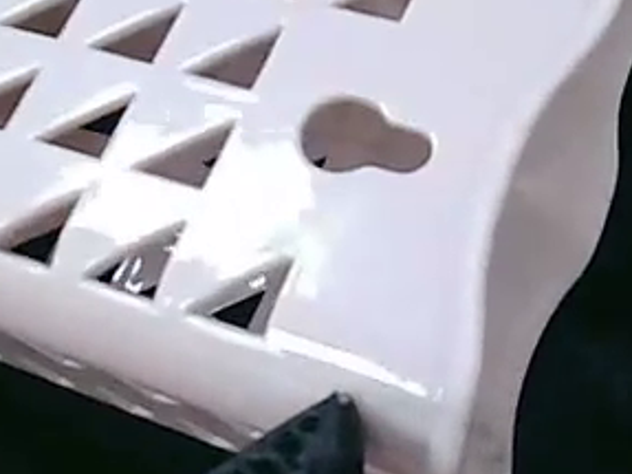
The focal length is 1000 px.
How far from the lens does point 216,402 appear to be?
145mm

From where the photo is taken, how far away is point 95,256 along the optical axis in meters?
0.15

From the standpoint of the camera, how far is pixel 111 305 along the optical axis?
0.491 ft

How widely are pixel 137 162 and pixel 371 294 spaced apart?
43mm

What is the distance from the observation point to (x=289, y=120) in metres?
0.15

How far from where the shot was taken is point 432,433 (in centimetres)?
13.1

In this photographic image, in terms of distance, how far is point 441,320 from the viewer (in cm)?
13.4

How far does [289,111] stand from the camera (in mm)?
153

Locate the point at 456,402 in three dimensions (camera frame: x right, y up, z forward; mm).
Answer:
(18, -22, 130)

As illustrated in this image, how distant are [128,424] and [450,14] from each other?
0.348ft

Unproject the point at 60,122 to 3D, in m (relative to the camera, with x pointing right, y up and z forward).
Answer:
(-0.039, 0.018, 0.164)

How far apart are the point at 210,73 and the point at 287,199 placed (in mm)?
28

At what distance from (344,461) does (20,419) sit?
108mm

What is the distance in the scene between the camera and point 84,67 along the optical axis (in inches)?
6.57

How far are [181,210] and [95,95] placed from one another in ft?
0.09

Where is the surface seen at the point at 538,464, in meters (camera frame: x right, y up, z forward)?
(0.041, -0.042, 0.182)

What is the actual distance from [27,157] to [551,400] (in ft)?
0.33

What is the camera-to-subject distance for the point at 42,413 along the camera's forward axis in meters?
0.21
